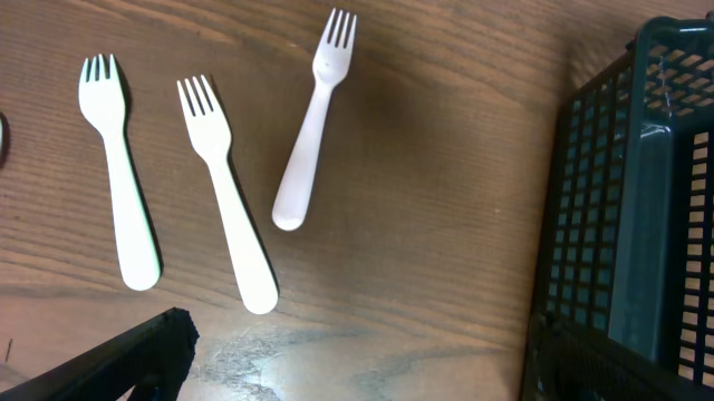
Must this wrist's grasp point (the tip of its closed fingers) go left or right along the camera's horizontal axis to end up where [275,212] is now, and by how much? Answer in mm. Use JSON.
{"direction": "left", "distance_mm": 56}

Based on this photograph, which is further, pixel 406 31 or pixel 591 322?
pixel 406 31

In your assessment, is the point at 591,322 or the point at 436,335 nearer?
the point at 591,322

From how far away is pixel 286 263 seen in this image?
24.6 cm

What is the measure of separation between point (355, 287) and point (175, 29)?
0.726 feet

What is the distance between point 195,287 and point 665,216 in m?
0.354

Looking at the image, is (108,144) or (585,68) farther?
(585,68)

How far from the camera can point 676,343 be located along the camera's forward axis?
0.262 m

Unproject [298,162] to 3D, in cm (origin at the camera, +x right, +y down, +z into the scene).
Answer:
(-4.3, -2.7, 25.1)

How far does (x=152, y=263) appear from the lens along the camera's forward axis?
0.231 metres

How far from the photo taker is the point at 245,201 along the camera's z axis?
24.7cm

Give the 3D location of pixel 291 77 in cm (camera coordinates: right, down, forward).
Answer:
(-4.9, -8.9, 26.1)

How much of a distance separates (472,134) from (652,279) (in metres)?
0.178

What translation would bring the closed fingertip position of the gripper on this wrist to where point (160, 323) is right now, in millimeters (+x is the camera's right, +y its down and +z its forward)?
(-45, -5, -12)

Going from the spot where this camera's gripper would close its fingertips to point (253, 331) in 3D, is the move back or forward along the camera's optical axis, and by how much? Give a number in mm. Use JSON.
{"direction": "forward", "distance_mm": 143}

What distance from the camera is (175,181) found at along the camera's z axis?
0.242 meters

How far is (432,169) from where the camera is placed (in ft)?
0.876

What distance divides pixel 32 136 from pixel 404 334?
0.915ft

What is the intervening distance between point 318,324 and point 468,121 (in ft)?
0.602

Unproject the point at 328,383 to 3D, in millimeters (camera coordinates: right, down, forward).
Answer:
(-21, 122, 241)

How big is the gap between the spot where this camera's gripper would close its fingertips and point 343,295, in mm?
157

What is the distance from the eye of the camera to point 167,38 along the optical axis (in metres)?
0.252

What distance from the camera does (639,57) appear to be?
0.666ft

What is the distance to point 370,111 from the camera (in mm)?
266

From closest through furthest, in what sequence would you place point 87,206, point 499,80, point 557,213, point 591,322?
point 591,322 → point 87,206 → point 557,213 → point 499,80

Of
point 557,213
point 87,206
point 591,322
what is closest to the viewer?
point 591,322

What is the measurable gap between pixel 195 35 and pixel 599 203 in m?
0.289
